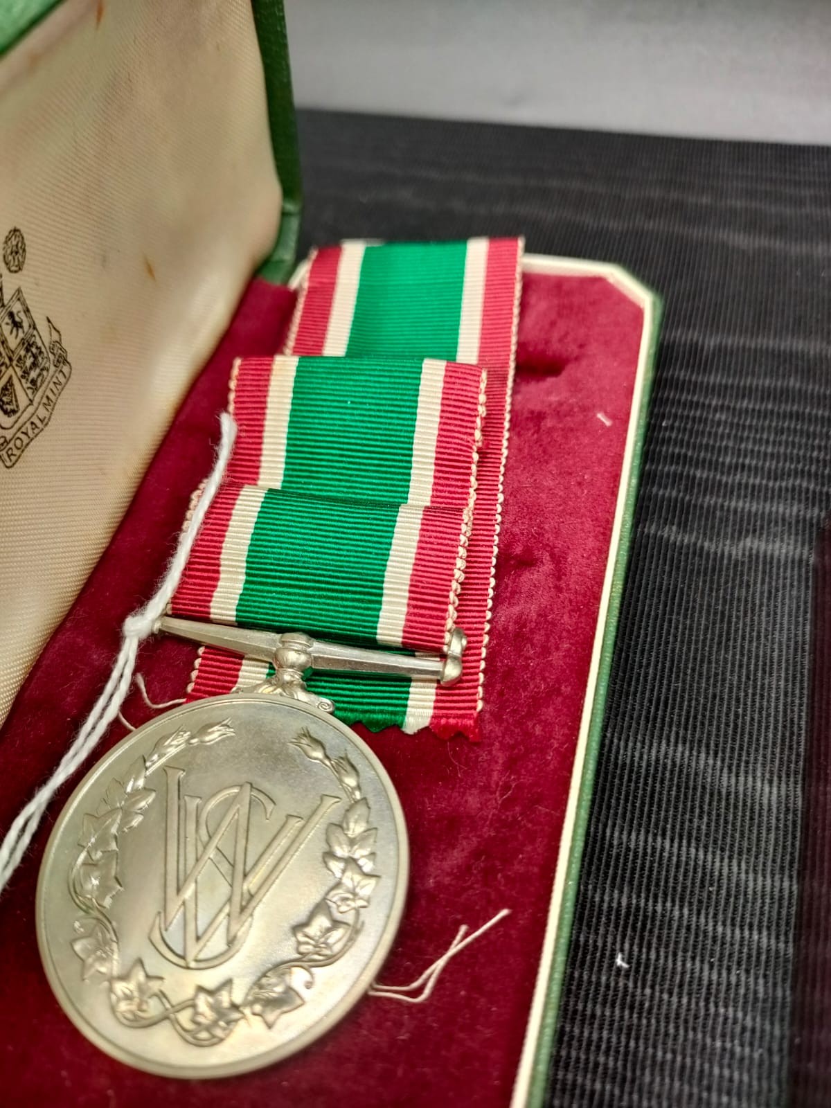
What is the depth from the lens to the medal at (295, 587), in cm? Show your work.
Opposite edges: (448, 244), (190, 1045)
Real size parallel to the image plane ≈ 9.1 cm
Apparent size = √((448 - 190)² + (1045 - 244)²) = 842 px
Focal length ≈ 950 px
Depth = focal length × real size / apparent size = 950 × 9.1 / 842 = 10.3 cm
